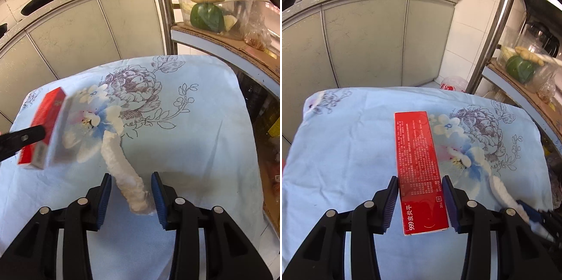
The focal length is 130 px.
1. How far back from the lens is point (86, 34)? No need to be exact.
0.50 m
2. What distance is there between point (184, 200) and the long white foam strip near (123, 172)? No need to be exact.
0.06 m
3. How much further from the camera does point (169, 111) appear to be than the long white foam strip near (123, 172)? No need to be exact.
0.04 m
